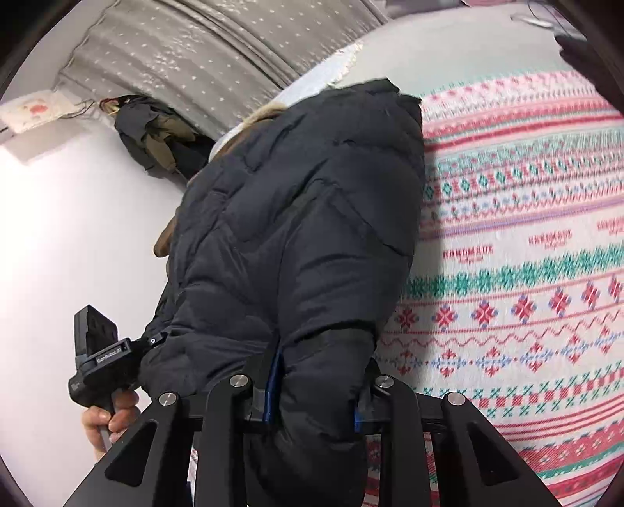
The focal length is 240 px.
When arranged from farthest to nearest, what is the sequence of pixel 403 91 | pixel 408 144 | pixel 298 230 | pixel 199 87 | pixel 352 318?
1. pixel 199 87
2. pixel 403 91
3. pixel 408 144
4. pixel 298 230
5. pixel 352 318

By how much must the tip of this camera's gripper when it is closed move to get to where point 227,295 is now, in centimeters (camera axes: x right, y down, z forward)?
(-4.9, -2.5, 0.0)

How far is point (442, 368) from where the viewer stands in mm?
144

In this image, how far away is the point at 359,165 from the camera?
13.0cm

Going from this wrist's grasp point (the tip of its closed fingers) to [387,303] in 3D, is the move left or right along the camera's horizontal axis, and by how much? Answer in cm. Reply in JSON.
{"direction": "right", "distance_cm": 3.2}

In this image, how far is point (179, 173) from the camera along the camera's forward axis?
171.3cm

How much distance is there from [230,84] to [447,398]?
7.565ft

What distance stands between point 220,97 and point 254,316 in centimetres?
222.9

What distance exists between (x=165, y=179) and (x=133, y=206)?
49.7cm

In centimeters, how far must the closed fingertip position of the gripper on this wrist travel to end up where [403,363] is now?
8.2

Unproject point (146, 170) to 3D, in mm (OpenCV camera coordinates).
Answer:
(-1421, -891, 1549)

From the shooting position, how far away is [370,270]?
0.103 m

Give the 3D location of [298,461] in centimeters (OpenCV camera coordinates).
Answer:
(-0.5, 6.5, 6.6)

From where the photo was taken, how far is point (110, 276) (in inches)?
41.96

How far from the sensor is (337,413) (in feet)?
0.240

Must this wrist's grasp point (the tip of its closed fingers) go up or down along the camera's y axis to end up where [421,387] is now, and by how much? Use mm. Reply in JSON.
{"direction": "down", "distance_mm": 44}

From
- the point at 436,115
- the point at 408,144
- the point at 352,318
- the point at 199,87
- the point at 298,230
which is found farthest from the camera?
the point at 199,87

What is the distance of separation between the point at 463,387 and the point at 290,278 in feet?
0.442

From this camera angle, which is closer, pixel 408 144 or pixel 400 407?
pixel 400 407

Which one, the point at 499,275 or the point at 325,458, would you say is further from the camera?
the point at 499,275

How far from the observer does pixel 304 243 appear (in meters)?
0.111

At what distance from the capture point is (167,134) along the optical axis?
54.98 inches

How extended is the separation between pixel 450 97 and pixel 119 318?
1.587 metres

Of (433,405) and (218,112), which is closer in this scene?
(433,405)

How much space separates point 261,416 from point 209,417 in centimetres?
1.7

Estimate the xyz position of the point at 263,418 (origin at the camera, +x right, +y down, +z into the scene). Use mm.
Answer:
(-16, 45, 66)

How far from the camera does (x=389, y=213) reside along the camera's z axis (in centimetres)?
12.1
